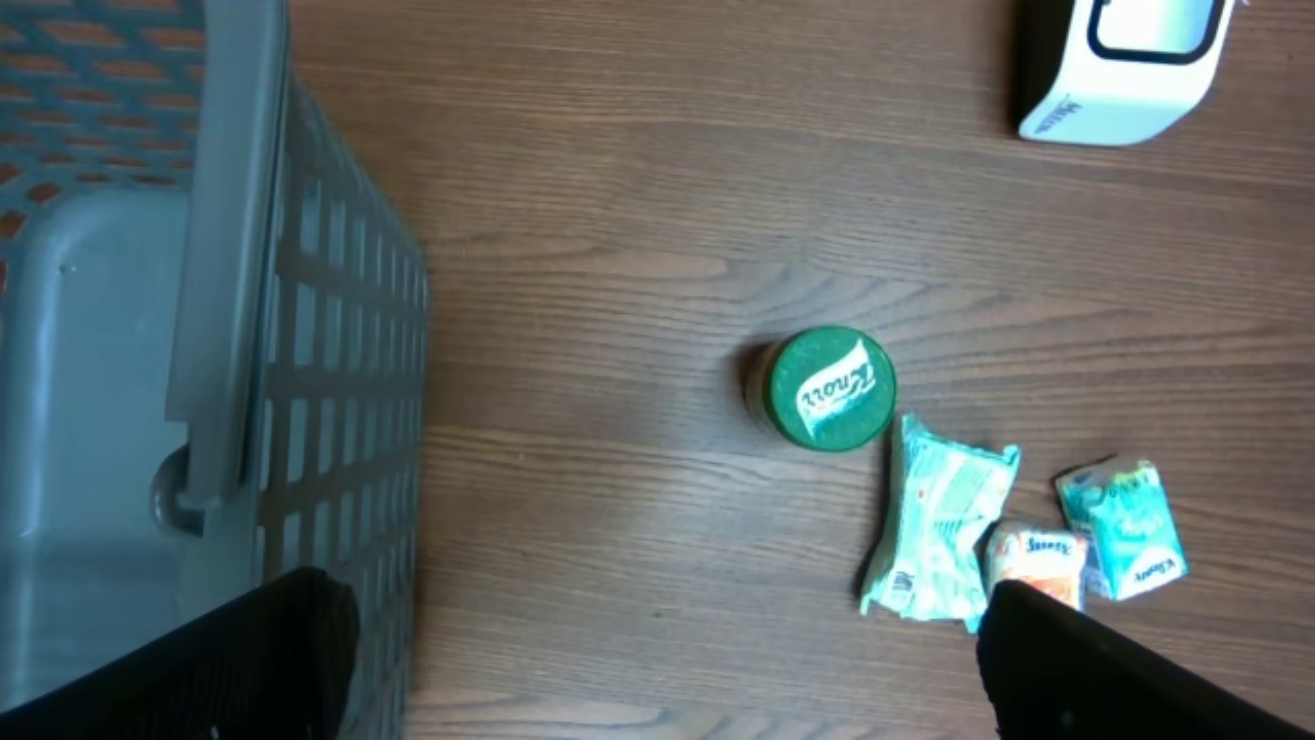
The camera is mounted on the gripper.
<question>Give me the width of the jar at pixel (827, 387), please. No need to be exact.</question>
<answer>It's about 7 centimetres across.</answer>
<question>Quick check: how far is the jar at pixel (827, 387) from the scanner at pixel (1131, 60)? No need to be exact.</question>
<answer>Roughly 26 centimetres.</answer>
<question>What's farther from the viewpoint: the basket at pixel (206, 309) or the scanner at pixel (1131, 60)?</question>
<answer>It's the scanner.</answer>
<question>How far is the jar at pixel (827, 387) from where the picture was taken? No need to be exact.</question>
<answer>I'd estimate 34 centimetres.</answer>
